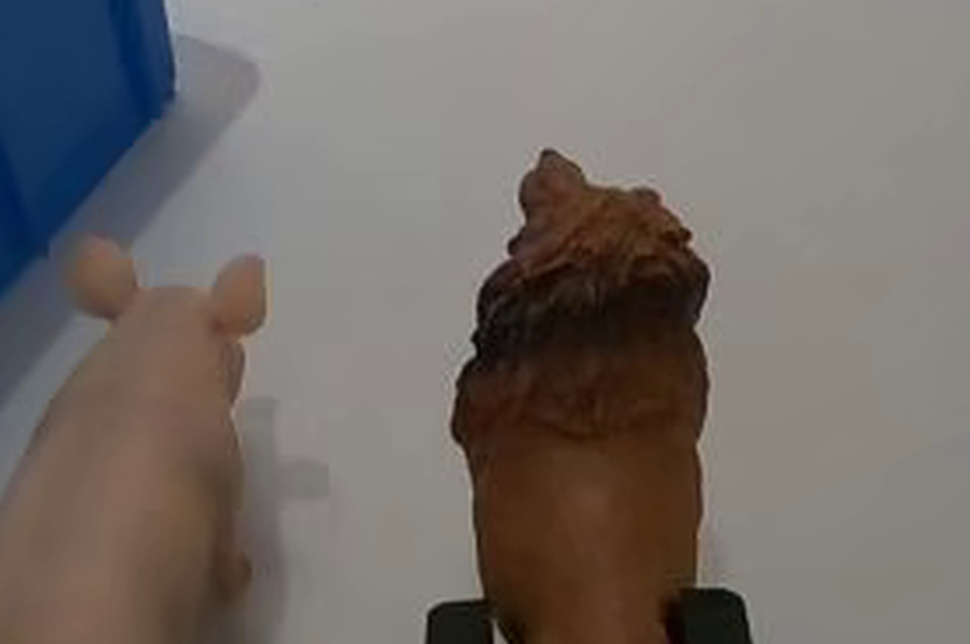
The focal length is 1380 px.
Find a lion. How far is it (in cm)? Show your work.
Pixel: (583, 460)
Edge pixels: (474, 531), (698, 543)
Span in pixels = √((698 − 474)² + (543 − 531)²) = 224 px
Actual span ≈ 2.7 cm
Distance from the camera = focal length × actual span / span in pixels = 1380 × 2.7 / 224 = 16.6 cm
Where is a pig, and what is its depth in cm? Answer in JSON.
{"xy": [96, 533], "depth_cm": 16.9}
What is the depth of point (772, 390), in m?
0.258
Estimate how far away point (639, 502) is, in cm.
16.5
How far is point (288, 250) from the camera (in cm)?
28.0
